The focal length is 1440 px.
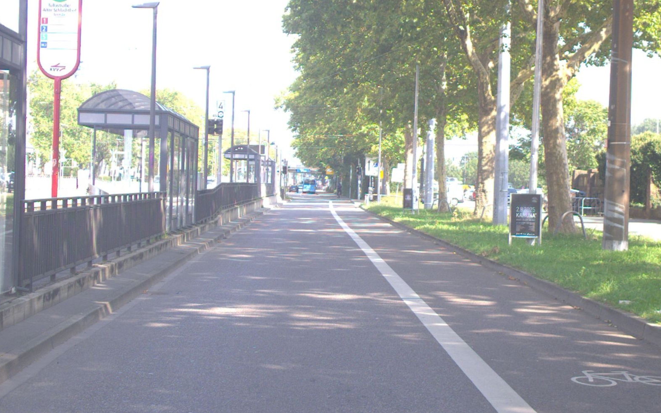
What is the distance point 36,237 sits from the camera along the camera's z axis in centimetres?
1450

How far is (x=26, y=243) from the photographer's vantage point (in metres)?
14.1

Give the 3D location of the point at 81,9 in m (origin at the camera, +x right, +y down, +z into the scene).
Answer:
(-3.12, -2.45, 17.98)

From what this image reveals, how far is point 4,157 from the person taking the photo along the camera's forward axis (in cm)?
1267

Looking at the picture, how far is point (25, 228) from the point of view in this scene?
1393cm

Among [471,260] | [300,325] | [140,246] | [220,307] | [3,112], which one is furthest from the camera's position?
[471,260]

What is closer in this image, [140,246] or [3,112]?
[3,112]

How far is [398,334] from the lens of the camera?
561 inches

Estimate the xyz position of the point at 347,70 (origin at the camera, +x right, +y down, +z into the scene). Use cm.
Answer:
(81, -627, 6683)

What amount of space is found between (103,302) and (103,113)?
1332cm

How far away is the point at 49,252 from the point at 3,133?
2720 mm

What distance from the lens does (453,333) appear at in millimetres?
14341

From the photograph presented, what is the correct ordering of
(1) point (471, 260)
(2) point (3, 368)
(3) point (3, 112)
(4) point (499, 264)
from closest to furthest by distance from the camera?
1. (2) point (3, 368)
2. (3) point (3, 112)
3. (4) point (499, 264)
4. (1) point (471, 260)

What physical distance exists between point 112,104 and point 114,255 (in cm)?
1111

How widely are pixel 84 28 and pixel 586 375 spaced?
912 cm

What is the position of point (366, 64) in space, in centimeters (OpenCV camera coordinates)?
(173, -668, 6817)

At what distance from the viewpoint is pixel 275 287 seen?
2054 cm

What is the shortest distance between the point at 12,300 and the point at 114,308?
2287mm

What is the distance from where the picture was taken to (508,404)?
32.0 feet

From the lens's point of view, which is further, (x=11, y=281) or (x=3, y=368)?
(x=11, y=281)

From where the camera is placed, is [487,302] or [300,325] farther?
[487,302]

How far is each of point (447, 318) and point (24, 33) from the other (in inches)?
220

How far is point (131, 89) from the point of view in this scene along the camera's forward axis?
2923cm
